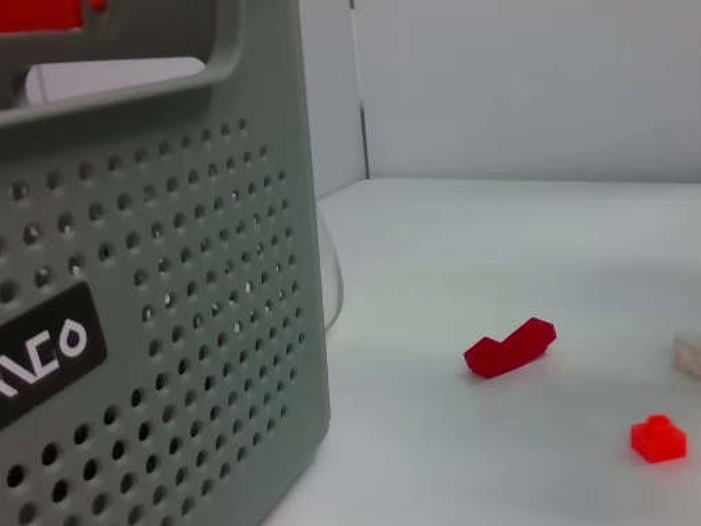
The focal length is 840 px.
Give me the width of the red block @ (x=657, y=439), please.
2.1 cm

